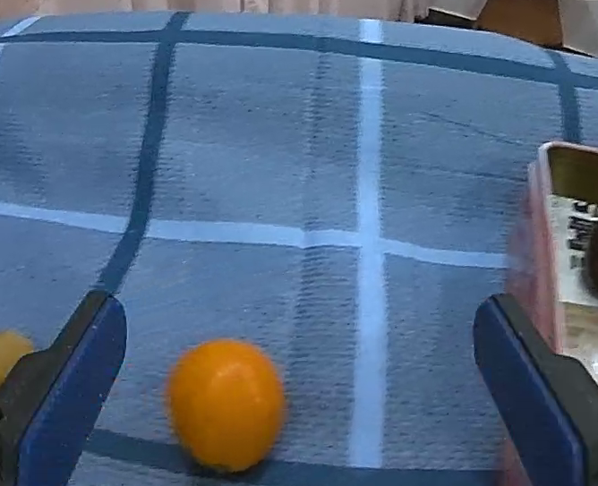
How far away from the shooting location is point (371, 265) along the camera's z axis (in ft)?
0.731

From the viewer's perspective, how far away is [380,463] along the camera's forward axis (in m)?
0.163

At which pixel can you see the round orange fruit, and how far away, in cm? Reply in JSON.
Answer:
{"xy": [226, 404], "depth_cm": 15.1}

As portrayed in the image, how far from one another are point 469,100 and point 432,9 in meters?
2.428

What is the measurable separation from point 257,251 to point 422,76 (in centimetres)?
11.7

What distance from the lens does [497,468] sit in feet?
0.526

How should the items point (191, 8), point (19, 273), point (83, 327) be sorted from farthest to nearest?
1. point (191, 8)
2. point (19, 273)
3. point (83, 327)

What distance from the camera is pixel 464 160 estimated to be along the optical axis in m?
0.250

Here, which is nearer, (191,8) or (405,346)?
(405,346)

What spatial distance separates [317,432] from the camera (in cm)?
17.1

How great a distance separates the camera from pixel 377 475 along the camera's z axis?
0.523 feet

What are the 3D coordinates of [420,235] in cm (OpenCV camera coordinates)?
(5.3, -0.2, 24.0)

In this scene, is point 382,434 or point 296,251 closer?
point 382,434

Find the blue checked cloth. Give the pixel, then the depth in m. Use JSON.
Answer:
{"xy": [256, 164], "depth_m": 0.253}

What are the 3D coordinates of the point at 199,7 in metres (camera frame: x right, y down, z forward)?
(-0.247, -0.571, 1.247)

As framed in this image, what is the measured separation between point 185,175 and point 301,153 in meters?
0.055

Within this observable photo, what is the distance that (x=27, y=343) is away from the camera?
0.569 ft

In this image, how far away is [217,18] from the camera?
0.907 feet

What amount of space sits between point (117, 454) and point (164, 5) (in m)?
1.238
